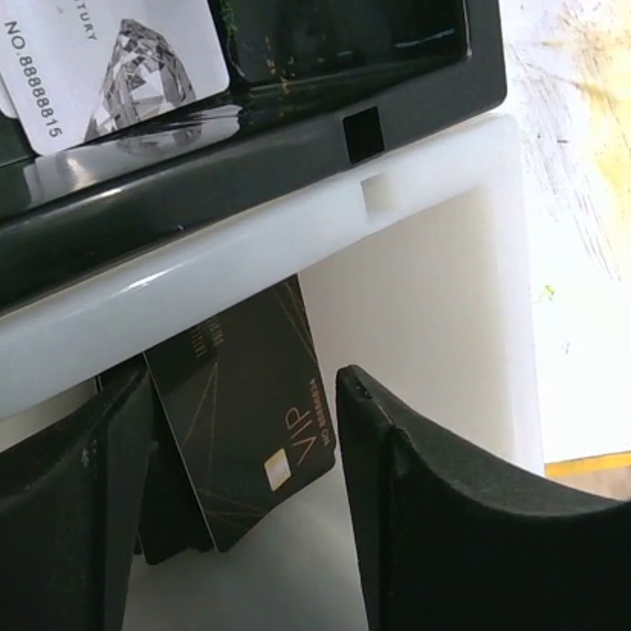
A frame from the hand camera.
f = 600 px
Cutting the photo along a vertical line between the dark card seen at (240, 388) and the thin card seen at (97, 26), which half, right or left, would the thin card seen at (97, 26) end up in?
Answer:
left
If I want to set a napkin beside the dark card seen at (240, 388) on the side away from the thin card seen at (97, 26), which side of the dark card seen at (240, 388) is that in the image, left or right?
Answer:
right
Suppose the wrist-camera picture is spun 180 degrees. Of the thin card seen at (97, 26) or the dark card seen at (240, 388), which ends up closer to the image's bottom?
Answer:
the thin card
